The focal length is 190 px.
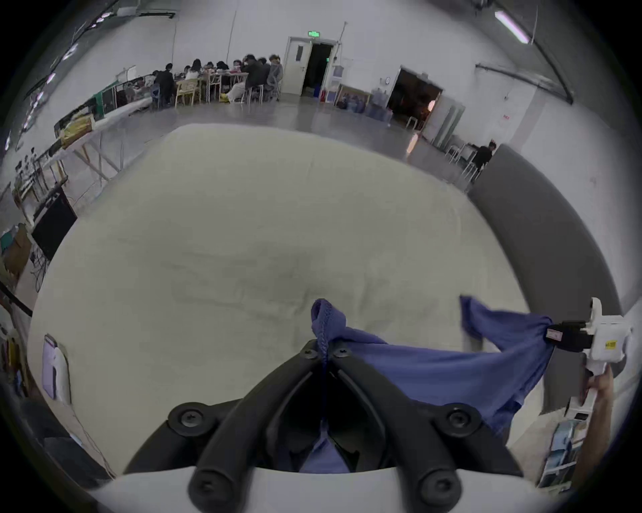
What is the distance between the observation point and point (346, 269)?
43.7cm

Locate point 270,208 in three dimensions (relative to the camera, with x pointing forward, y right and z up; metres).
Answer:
(0.497, -0.139, 0.131)

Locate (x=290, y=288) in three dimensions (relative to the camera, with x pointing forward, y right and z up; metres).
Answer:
(0.376, -0.062, -0.064)

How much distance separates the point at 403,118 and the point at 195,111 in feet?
22.486

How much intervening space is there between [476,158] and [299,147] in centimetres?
492.8

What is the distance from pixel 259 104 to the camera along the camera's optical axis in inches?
126.44

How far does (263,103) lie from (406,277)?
4.845 m

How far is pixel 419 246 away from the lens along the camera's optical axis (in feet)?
1.829

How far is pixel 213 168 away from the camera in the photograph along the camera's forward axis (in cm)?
56.1

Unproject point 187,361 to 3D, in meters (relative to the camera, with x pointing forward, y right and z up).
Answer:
(0.241, -0.228, -0.179)

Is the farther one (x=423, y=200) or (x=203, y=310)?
(x=423, y=200)

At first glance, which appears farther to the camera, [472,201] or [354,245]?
[472,201]

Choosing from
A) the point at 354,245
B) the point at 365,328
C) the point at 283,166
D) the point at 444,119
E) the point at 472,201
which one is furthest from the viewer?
the point at 444,119

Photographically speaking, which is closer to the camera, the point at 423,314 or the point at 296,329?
the point at 296,329

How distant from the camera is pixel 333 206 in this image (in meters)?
0.562

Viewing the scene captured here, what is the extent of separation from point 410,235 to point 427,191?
18.23 inches

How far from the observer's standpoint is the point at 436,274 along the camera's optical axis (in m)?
0.503

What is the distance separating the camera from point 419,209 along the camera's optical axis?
0.701 metres

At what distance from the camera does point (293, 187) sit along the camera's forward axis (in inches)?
22.72

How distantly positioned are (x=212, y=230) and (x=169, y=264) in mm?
132

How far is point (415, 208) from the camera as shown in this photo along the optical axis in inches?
27.36

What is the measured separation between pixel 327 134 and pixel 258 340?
308.1 cm

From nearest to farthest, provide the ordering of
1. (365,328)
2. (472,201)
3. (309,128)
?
(365,328), (472,201), (309,128)
